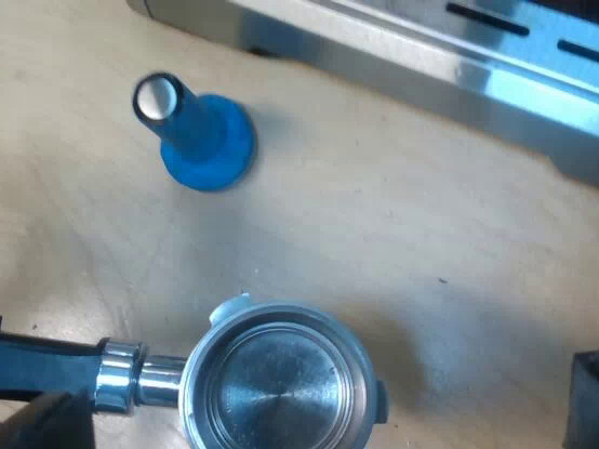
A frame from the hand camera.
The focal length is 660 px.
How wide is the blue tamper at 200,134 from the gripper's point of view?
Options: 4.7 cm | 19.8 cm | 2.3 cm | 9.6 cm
4.7 cm
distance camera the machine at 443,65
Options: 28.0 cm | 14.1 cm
28.0 cm
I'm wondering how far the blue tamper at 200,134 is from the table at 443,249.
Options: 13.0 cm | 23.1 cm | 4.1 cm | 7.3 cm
13.0 cm
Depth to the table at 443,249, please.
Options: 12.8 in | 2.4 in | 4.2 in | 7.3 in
12.8 in
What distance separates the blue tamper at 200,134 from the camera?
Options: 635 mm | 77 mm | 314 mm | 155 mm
314 mm
